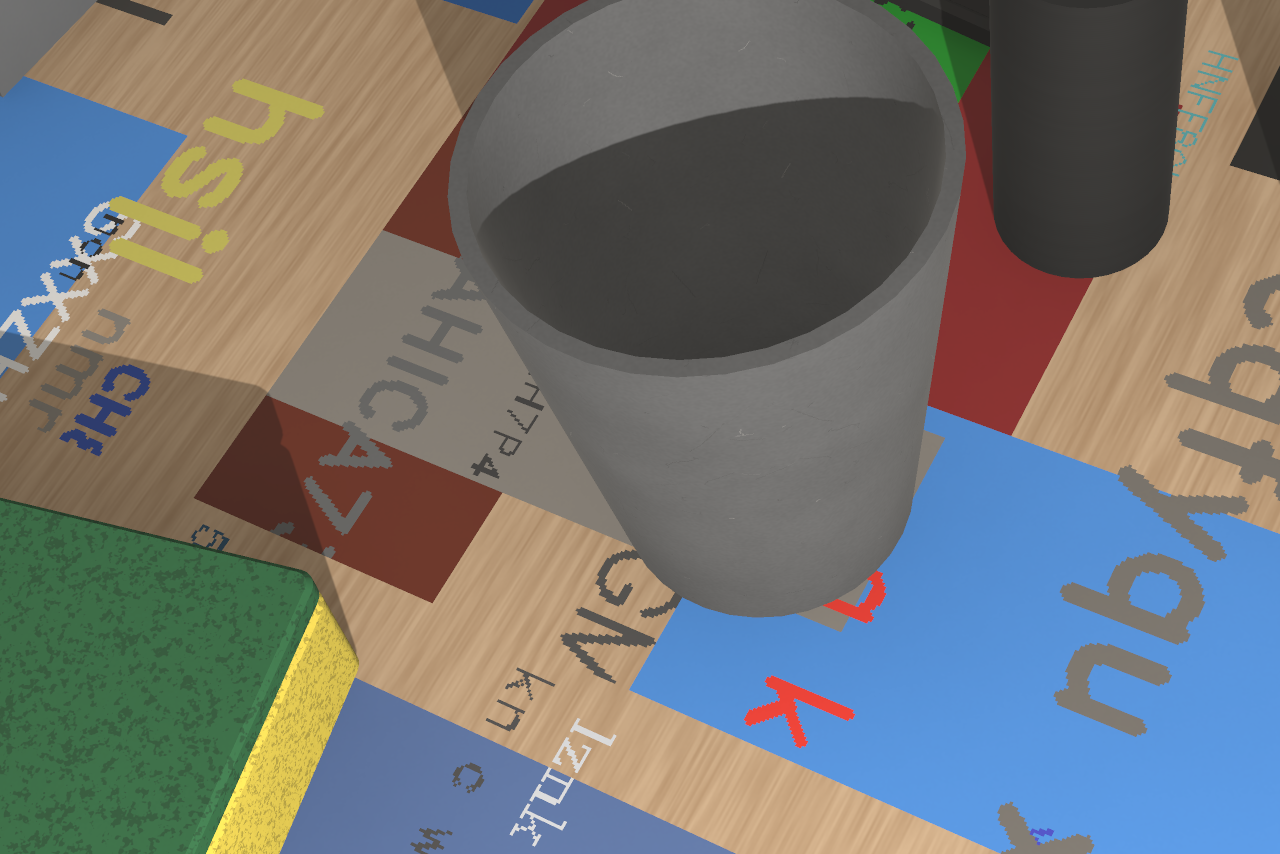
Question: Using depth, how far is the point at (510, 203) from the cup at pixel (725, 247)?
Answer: 2.3 inches

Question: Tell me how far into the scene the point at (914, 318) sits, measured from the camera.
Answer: 13.1 inches

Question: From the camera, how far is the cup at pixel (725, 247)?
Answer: 15.9 inches

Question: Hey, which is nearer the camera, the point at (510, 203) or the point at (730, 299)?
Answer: the point at (510, 203)

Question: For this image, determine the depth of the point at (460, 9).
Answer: 19.7 inches

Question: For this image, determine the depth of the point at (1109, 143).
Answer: 15.8 inches

